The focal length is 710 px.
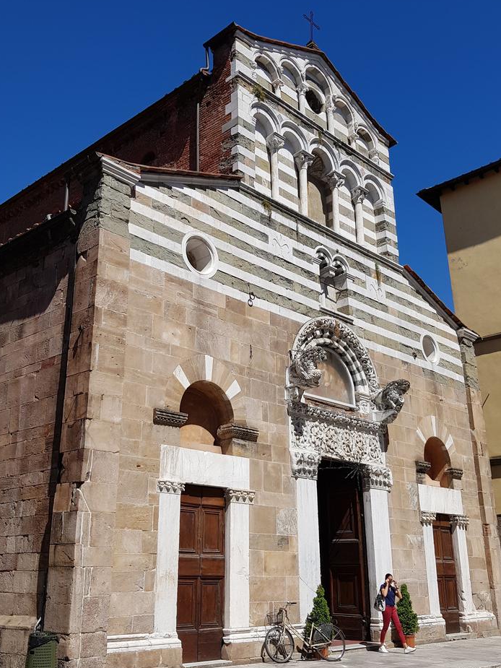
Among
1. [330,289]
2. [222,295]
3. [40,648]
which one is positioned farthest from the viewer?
[330,289]

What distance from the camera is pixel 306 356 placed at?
1438 cm

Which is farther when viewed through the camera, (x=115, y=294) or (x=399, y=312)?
(x=399, y=312)

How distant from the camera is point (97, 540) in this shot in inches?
389

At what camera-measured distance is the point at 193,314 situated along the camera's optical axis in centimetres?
1247

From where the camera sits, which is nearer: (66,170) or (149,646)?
(149,646)

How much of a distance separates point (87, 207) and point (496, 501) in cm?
1566

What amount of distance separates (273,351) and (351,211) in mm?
6077

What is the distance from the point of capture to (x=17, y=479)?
11395 mm

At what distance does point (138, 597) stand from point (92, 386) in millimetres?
3149

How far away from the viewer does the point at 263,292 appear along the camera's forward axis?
14.1 meters

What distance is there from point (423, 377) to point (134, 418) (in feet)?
30.9

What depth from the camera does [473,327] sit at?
23.1 meters

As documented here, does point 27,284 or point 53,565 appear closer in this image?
point 53,565

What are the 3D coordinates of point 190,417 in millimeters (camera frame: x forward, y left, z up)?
(12438, 1063, -1458)

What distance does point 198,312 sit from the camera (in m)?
12.6

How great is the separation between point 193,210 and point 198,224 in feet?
0.90

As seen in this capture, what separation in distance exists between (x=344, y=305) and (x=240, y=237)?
3616 mm

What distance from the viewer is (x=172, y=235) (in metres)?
12.5

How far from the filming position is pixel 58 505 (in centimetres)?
1010

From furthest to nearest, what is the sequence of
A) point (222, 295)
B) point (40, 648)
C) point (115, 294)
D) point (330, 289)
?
point (330, 289)
point (222, 295)
point (115, 294)
point (40, 648)

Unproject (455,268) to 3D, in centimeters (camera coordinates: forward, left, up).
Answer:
(2405, -695, 224)

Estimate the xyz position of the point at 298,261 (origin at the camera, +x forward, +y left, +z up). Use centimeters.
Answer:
(1547, -105, 159)
